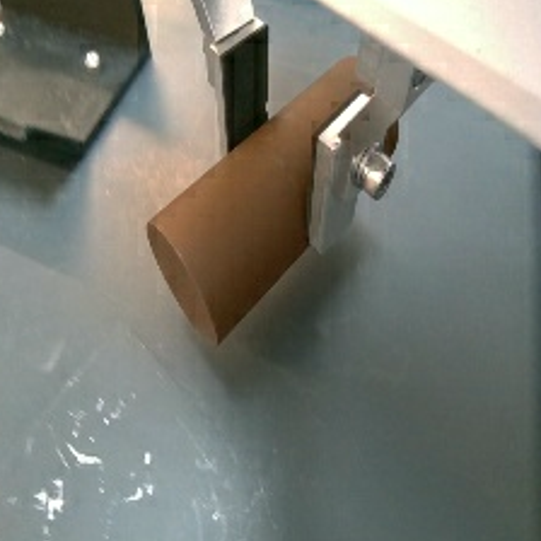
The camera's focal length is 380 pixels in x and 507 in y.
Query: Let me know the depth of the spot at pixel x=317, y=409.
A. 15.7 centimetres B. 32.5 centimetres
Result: A. 15.7 centimetres
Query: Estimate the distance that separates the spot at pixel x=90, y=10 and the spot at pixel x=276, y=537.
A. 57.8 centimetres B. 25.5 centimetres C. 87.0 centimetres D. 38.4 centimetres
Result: B. 25.5 centimetres
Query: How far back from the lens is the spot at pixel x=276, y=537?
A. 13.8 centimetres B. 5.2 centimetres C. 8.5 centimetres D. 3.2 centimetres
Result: A. 13.8 centimetres
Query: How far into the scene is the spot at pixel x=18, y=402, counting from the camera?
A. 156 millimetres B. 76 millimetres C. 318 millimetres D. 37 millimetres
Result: A. 156 millimetres
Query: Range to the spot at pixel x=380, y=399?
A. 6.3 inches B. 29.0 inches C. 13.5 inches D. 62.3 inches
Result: A. 6.3 inches
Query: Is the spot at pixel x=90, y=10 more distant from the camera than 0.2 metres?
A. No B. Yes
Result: B. Yes
